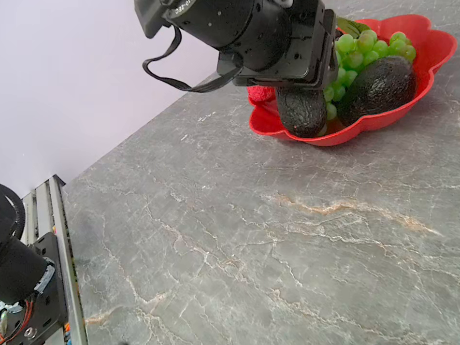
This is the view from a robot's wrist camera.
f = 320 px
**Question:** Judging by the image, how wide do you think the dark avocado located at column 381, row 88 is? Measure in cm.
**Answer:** 5.0 cm

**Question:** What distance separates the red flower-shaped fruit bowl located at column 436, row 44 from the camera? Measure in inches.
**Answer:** 14.6 in

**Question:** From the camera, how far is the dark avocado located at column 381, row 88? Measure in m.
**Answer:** 0.343 m

